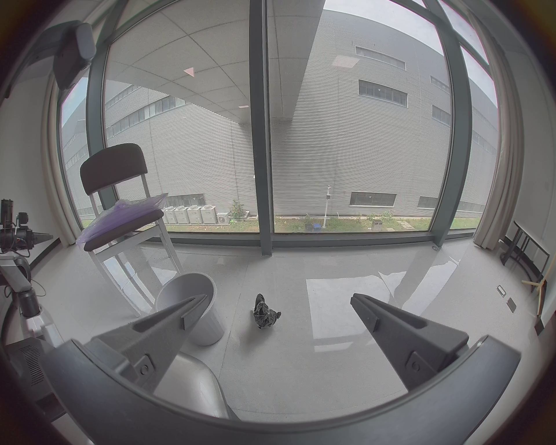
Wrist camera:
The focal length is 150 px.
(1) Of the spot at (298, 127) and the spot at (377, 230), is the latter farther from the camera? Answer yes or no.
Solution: Yes.
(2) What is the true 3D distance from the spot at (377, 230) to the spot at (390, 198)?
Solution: 0.259m.
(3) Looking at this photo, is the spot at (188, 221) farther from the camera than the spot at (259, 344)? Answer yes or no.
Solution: Yes.
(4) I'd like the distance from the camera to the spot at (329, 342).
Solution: 0.469m.
